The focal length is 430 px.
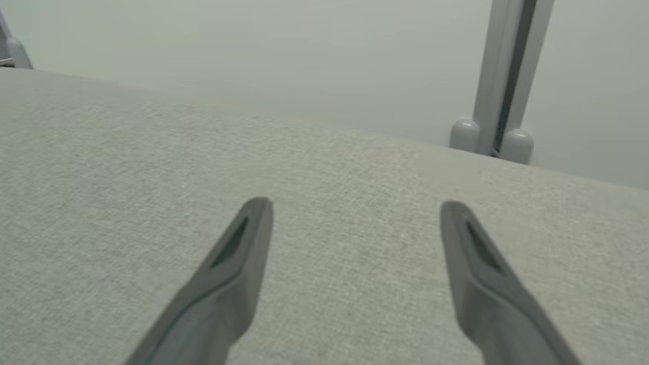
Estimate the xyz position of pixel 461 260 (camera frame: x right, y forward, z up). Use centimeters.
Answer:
(2.9, 8.8, -1.6)

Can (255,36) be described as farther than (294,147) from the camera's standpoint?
Yes

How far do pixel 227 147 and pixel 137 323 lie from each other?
0.15 metres

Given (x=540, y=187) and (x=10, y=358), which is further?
(x=540, y=187)

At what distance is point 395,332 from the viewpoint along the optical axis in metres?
0.18

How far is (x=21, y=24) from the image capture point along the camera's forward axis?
36.02 inches

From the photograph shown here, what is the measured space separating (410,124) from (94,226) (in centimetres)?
46.0

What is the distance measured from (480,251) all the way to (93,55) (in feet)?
3.10

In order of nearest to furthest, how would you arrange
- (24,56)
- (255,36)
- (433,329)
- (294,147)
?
1. (433,329)
2. (294,147)
3. (255,36)
4. (24,56)

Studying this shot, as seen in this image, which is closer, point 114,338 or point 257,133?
point 114,338

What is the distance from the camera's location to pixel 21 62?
96.7cm

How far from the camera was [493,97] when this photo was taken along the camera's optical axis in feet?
1.77

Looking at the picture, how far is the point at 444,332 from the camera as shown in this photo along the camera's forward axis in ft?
0.57

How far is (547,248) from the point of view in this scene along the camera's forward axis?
8.45 inches

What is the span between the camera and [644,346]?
16.4 cm

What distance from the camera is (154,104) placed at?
397mm

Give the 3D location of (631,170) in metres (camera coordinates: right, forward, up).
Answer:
(0.385, 0.501, 0.015)

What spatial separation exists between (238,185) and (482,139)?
1.361 feet

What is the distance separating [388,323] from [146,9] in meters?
0.72

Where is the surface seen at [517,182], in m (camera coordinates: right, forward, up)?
(0.128, 0.275, 0.000)

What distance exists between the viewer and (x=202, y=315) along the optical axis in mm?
75

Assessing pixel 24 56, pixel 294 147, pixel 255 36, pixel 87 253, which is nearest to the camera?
pixel 87 253

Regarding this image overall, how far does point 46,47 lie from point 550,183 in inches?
39.54
